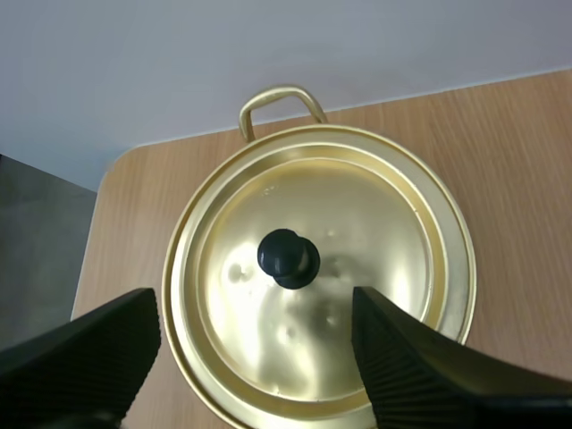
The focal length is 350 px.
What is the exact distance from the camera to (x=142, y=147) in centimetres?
36.3

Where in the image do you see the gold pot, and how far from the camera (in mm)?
(460, 269), 161 mm

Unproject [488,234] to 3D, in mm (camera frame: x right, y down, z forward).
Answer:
(129, 14, 227)

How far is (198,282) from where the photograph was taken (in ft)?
0.68

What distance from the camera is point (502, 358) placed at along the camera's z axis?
0.671 feet

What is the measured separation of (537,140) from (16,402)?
0.29 meters

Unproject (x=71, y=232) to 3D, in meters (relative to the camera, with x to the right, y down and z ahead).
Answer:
(-0.914, 0.080, 1.429)

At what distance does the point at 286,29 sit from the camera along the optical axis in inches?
8.63

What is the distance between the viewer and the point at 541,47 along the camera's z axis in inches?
9.04

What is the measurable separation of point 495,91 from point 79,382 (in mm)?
297

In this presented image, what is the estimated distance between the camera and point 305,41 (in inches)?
9.01

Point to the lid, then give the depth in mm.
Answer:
[366, 259], 177 mm

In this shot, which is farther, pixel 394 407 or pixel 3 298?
pixel 3 298

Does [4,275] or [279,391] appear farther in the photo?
[4,275]

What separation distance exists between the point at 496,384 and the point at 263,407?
0.466 ft

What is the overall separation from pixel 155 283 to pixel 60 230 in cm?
144.1

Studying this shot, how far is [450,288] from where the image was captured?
160 mm

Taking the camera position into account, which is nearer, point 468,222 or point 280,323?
point 280,323

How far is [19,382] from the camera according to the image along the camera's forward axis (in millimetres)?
60
